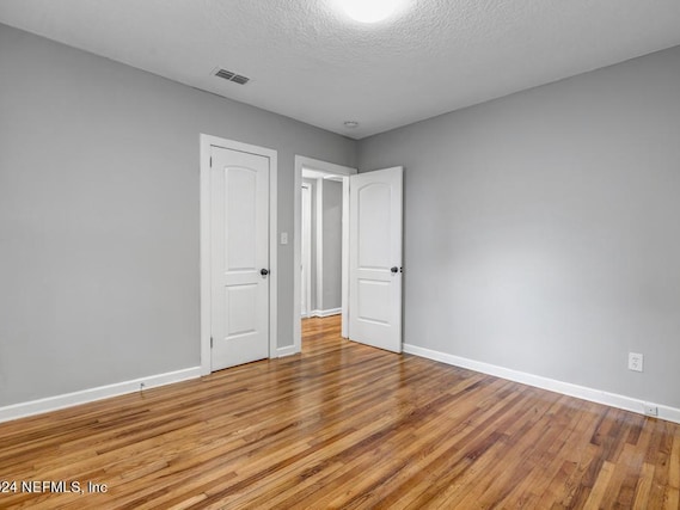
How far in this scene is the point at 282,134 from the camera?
4029mm

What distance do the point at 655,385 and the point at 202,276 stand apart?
374 cm

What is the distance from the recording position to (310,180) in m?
6.31

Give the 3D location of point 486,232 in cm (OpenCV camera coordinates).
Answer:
(145, -22, 352)

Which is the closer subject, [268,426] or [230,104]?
[268,426]

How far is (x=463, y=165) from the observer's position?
372cm

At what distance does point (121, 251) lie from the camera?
2.98 meters

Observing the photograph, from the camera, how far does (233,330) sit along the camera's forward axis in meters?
3.69

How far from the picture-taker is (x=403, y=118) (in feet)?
13.3

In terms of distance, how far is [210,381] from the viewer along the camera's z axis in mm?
3303

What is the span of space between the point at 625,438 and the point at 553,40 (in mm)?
2693

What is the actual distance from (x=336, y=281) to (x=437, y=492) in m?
4.94

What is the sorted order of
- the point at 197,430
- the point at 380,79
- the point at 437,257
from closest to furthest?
the point at 197,430
the point at 380,79
the point at 437,257

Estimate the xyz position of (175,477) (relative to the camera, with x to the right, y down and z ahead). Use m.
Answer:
(-0.85, 1.16, 1.92)

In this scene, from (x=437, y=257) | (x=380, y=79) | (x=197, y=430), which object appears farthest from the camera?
(x=437, y=257)

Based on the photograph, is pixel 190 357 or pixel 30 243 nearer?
pixel 30 243

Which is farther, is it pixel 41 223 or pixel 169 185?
pixel 169 185

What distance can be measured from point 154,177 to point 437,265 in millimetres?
2865

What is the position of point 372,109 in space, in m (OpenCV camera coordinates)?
(0.34, -1.52, 3.79)

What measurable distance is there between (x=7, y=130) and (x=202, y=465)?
2540 millimetres

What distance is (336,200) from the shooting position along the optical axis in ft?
21.4

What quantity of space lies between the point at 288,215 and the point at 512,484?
3149 millimetres

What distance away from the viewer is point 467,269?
367 centimetres
